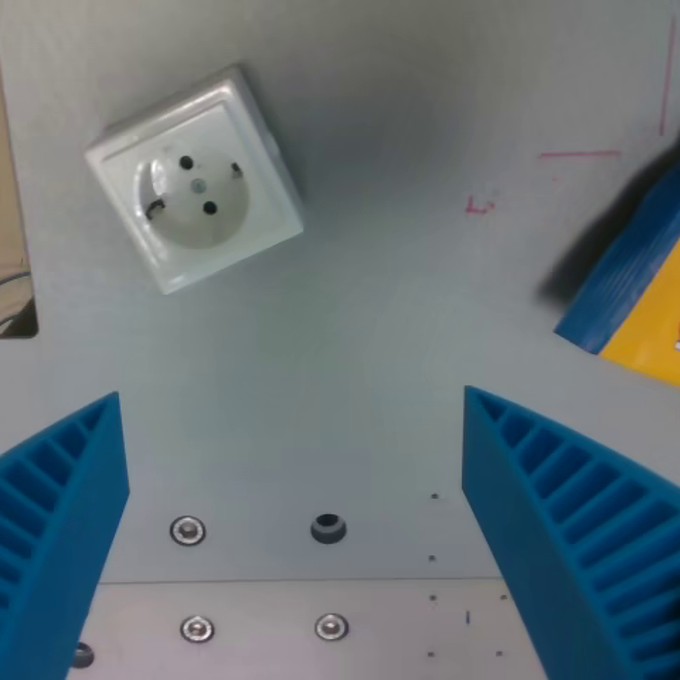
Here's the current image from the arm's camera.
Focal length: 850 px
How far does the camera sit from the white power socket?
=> 32.6 cm.
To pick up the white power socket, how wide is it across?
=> 6.3 cm.
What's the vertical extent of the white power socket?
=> 5.1 cm.
